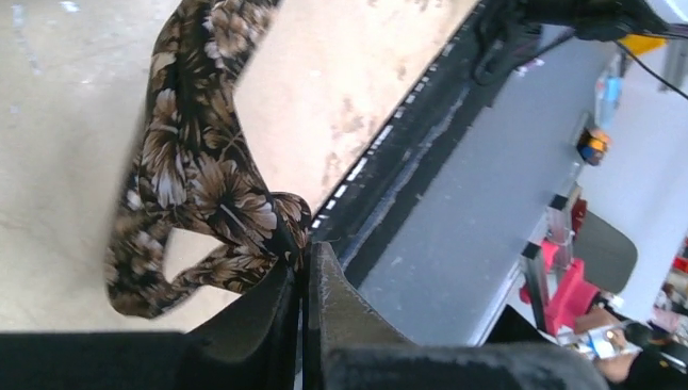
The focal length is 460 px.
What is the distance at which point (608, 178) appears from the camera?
7.814 feet

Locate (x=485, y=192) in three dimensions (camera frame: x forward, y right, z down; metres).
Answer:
(0.614, 0.187, -0.004)

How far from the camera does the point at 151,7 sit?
0.228 meters

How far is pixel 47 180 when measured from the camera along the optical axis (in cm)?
22.1

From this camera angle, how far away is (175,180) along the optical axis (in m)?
0.171

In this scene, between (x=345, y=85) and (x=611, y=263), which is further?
(x=611, y=263)

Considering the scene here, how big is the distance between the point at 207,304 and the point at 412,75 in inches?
10.40

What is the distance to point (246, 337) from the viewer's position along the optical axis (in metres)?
0.077

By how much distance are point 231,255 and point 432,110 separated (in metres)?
0.340

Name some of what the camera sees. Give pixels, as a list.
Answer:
- tie (197,162)

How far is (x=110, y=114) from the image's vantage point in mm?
232

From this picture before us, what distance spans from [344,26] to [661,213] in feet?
8.037

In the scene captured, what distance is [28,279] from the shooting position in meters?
0.231

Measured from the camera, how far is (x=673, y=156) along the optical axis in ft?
7.538

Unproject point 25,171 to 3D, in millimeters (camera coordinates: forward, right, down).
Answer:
(212, -152, -11)

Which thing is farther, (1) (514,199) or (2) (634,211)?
(2) (634,211)

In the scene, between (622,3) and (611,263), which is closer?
(622,3)

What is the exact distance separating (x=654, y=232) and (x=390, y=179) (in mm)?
2289
